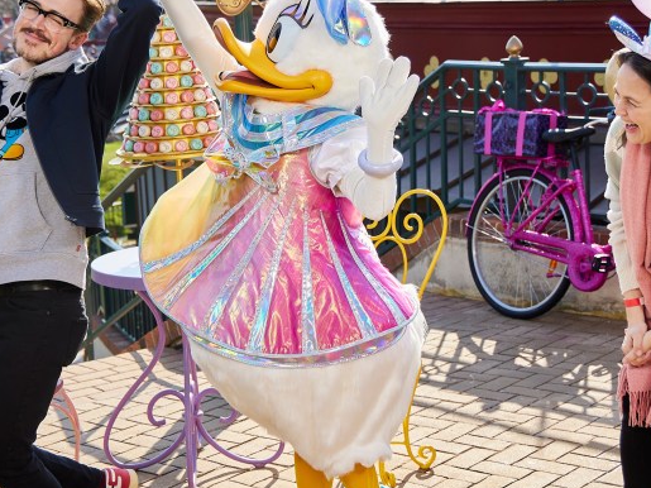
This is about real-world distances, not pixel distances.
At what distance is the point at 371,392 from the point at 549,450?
159 centimetres

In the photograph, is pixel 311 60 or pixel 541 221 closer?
pixel 311 60

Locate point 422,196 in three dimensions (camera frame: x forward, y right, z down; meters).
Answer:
(8.06, 0.65, -0.32)

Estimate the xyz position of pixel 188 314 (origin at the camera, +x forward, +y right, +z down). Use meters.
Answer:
(3.63, -0.42, 0.21)

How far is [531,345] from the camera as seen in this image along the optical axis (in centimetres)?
628

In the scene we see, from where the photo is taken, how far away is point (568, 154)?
6574 millimetres

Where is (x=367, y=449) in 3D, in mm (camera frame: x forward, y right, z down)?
(3547, 123, 606)

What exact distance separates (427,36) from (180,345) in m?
4.16

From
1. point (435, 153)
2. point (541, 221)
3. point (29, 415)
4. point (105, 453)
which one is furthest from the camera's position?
point (435, 153)

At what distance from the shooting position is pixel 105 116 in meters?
3.55

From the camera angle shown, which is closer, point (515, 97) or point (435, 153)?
point (515, 97)

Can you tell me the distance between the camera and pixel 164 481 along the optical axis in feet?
15.4

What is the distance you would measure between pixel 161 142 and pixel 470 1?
4.64 m

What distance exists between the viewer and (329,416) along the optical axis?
351 cm

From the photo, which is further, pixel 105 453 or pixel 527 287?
pixel 527 287

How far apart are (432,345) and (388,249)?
2.13 meters

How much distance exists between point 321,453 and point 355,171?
0.85 meters

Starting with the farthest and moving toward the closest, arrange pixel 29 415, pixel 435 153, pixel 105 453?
pixel 435 153
pixel 105 453
pixel 29 415

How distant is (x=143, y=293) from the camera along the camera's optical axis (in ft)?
15.3

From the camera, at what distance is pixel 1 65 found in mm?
3656

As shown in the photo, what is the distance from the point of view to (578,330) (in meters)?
6.51

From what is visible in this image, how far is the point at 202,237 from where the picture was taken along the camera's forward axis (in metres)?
3.73

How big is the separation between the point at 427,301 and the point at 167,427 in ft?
8.19
